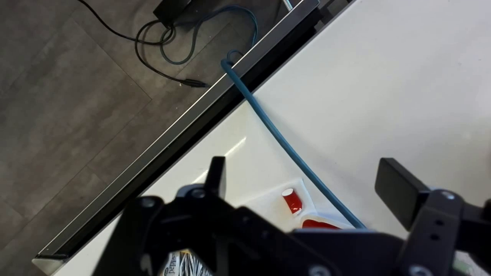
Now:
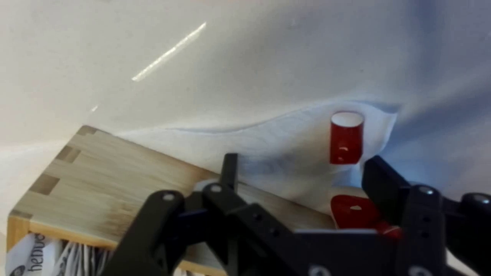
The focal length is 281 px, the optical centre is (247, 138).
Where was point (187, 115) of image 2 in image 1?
hidden
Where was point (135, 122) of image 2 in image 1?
hidden
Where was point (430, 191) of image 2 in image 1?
on the gripper
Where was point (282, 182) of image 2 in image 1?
hidden
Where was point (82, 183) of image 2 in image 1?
hidden
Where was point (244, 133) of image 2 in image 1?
hidden
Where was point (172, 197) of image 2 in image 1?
on the gripper
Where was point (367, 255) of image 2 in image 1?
on the gripper
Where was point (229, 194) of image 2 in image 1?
on the gripper
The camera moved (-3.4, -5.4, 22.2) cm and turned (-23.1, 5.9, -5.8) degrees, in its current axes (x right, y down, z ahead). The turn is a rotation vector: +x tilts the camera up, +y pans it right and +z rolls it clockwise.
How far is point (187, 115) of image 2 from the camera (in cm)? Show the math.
Same point in image 1: hidden, so can't triangulate
Depth by eye ≈ 15.3 cm
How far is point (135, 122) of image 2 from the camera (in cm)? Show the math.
Same point in image 1: hidden, so can't triangulate
Depth by eye ≈ 15.6 cm
